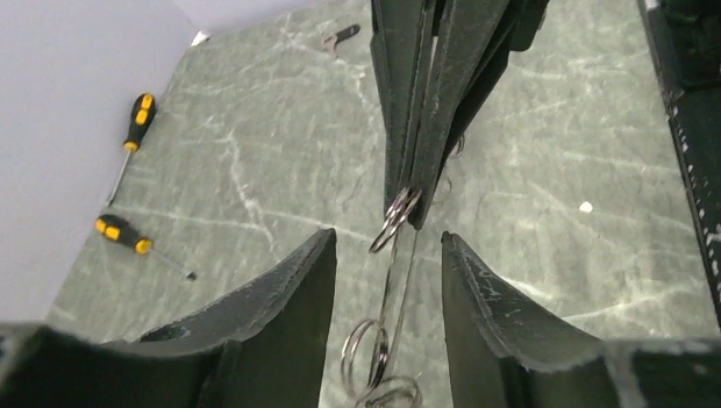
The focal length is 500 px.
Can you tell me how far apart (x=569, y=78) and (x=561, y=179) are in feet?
0.389

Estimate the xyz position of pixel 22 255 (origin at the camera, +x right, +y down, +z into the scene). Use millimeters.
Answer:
(-401, 60, 640)

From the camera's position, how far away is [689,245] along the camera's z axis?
1.096 ft

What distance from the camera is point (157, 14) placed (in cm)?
85.4

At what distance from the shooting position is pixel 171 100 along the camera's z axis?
32.01 inches

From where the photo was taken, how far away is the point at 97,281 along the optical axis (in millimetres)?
639

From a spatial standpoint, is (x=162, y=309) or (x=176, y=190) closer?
(x=162, y=309)

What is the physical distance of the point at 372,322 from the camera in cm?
41.3

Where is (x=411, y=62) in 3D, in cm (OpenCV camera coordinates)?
(1.4, -4.0, 13.8)

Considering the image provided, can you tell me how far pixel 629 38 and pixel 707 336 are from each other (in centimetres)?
29.1

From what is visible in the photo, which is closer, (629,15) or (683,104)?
(683,104)

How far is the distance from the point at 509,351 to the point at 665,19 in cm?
49.3

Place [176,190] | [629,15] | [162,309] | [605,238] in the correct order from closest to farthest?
[605,238], [629,15], [162,309], [176,190]

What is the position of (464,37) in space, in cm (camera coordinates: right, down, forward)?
(2.8, -4.5, 13.2)

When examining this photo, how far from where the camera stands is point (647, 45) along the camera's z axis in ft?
1.443

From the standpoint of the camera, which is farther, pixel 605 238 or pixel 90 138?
pixel 90 138

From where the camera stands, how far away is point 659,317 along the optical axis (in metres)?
0.320

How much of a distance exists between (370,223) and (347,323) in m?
0.098

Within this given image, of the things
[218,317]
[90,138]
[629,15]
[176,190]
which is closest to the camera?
[218,317]

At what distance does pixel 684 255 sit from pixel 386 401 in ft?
0.788

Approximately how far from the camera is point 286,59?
723 mm

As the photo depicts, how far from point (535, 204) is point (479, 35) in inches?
12.03

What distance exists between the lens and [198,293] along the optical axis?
54.5 centimetres
